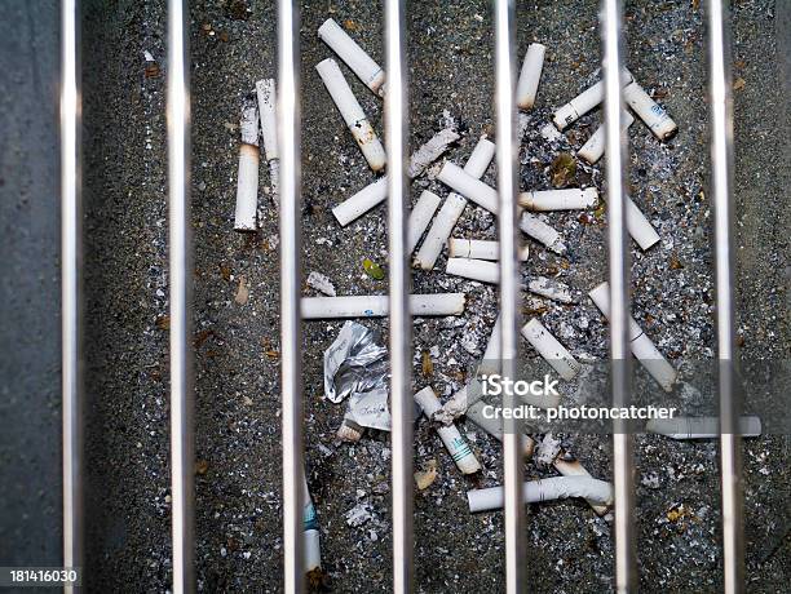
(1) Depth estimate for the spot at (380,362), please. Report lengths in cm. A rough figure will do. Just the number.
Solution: 30
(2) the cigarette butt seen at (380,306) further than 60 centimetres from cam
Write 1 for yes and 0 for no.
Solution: 0
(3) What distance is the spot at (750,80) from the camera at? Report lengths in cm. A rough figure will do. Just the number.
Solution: 31
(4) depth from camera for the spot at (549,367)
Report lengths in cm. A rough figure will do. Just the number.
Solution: 30
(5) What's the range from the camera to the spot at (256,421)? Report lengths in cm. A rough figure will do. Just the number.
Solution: 30
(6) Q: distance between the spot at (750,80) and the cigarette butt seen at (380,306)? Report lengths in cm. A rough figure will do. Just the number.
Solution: 15
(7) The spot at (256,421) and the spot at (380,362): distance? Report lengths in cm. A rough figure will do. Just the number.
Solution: 5
